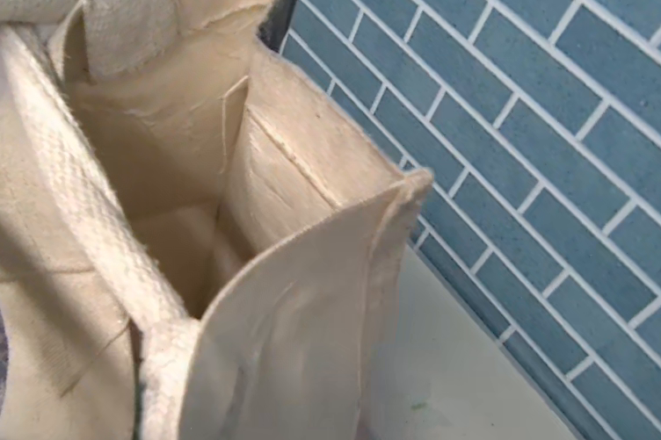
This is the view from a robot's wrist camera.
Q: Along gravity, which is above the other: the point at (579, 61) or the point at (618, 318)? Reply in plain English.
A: It's the point at (579, 61).
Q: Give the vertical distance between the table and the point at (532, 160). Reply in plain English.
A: Its height is 5.5 inches.
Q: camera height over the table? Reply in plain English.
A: The camera is at 15.1 inches.
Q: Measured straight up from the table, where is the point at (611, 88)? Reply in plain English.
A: It's 8.8 inches up.
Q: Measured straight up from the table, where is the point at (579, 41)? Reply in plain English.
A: It's 9.2 inches up.
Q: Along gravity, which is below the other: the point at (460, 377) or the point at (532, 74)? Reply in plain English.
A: It's the point at (460, 377).
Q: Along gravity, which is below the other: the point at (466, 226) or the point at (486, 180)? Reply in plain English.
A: It's the point at (466, 226).
